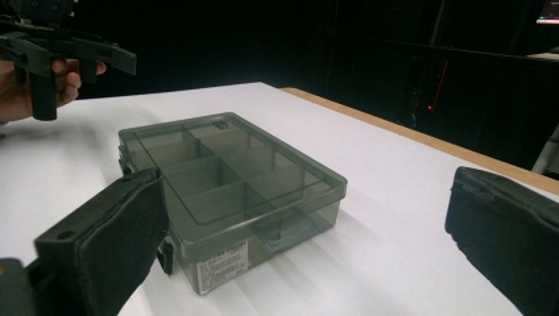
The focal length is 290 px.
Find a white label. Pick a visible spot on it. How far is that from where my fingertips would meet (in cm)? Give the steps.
Where the fingertips would meet: pixel (301, 180), depth ≈ 11.2 cm
White label: pixel (226, 265), depth ≈ 18.3 cm
Forward = object depth − fingertip depth = 18.3 − 11.2 = 7.1 cm
Right of the fingertips ≈ -4.2 cm
Down from the fingertips ≈ 6.0 cm
Total distance = √(forward² + right² + down²) = √(7.1² + (-4.2)² + 6.0²) = 10.2 cm
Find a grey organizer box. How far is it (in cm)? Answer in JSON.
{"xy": [253, 196], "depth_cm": 22.0}
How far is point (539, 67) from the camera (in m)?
0.842
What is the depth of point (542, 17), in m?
1.298
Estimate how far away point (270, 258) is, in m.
0.211
